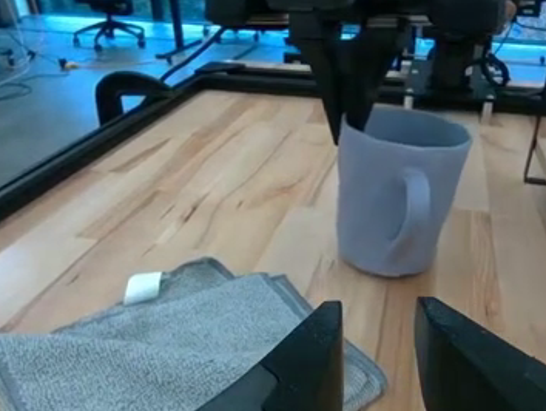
The grey cloth seen at (x=148, y=357): still ahead of the fingertips after they advance 20 cm in the direction they face? True or false?
=> false
Advance the TCP 10 cm along its approach direction: would it remain short of the blue-grey mug? True or false?
=> true
The grey cloth seen at (x=148, y=357) sits on which side of the fingers, left or right?
=> left
left/right distance from the fingertips to the blue-grey mug
[centimeters]
=> 3.3 cm right
